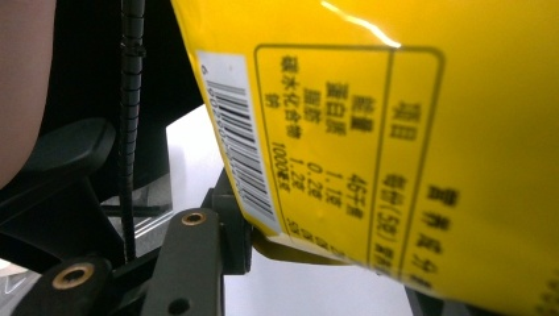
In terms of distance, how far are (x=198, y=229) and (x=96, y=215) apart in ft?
0.875

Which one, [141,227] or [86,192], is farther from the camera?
[141,227]

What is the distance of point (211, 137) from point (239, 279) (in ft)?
0.593

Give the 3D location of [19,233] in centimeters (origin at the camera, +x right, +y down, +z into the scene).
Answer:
(-22.7, 6.7, 24.9)

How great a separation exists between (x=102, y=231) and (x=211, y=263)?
290 mm

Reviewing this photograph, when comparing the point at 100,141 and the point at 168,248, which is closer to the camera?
the point at 168,248

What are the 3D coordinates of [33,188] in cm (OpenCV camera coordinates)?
(-19.3, 2.5, 22.3)

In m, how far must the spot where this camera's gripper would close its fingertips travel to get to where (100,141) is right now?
0.214

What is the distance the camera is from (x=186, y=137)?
1.190ft

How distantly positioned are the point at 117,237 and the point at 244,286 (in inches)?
7.66

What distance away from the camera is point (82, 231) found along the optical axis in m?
0.280

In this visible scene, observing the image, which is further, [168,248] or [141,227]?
[141,227]

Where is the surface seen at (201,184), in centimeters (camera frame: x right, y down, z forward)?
(-7.9, 2.8, 29.1)

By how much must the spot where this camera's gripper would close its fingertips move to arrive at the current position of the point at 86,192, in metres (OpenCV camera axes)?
(-0.190, 0.027, 0.155)

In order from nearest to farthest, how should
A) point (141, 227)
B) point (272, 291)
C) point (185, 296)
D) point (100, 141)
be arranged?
point (185, 296), point (272, 291), point (100, 141), point (141, 227)

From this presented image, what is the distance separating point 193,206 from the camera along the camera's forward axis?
27.6 centimetres

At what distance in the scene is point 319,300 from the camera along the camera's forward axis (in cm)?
17.2

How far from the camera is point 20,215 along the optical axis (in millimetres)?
240

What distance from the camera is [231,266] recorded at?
0.297 ft

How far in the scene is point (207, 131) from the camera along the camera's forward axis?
1.146 feet

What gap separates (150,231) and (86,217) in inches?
42.49

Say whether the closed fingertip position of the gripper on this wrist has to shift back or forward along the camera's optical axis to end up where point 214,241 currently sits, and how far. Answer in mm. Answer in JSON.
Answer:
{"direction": "back", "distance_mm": 39}

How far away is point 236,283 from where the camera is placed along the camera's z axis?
0.202 metres

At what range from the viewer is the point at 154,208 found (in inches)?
51.41

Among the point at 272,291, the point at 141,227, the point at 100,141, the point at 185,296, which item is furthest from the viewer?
the point at 141,227

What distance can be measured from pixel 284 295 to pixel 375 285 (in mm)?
57
